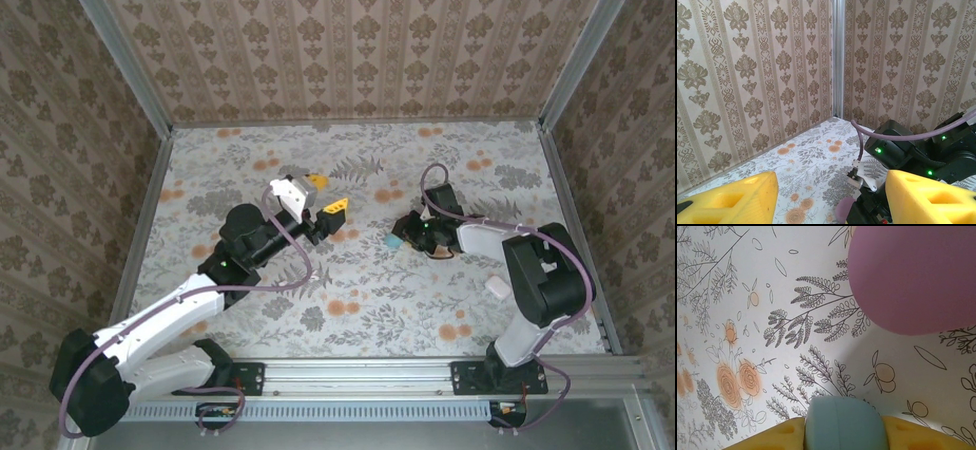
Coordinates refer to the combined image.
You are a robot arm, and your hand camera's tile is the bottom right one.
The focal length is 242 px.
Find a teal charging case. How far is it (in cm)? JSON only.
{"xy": [843, 436], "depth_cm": 7.4}
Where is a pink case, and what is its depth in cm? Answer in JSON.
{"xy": [944, 258], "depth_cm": 5.6}
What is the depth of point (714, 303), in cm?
19.3
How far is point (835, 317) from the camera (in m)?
0.12
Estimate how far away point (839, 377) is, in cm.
12.2
